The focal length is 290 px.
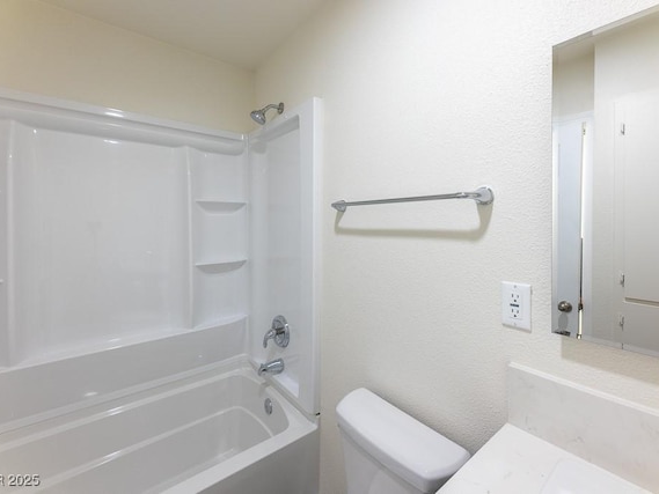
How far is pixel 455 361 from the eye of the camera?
870 millimetres

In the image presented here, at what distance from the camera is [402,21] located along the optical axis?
1.02m

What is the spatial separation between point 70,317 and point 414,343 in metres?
1.77

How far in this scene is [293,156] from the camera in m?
1.67

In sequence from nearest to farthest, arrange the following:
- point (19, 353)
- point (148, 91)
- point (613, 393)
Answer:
point (613, 393), point (19, 353), point (148, 91)

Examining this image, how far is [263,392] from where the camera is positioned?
1809 millimetres

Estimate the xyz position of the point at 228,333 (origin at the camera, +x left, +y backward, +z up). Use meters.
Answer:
(0.68, -2.05, -0.60)

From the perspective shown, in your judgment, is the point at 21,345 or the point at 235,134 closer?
the point at 21,345

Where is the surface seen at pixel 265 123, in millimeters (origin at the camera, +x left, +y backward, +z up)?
(387, -1838, 766)

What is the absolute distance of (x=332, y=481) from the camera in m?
1.36

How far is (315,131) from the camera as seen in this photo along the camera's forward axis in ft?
4.58

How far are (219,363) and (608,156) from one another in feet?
7.16

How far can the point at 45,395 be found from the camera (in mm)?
1524

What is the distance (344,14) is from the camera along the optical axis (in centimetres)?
128

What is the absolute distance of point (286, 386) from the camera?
1658 mm

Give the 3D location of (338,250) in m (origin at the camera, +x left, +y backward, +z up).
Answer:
(-0.05, -1.34, -0.02)

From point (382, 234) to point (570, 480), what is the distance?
2.65 ft

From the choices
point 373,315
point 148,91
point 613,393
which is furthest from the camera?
point 148,91

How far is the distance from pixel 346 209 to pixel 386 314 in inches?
18.8

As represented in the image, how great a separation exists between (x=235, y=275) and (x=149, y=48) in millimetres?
1467

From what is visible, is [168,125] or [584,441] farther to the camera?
[168,125]

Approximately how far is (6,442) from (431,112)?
228cm

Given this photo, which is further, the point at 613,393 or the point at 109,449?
the point at 109,449
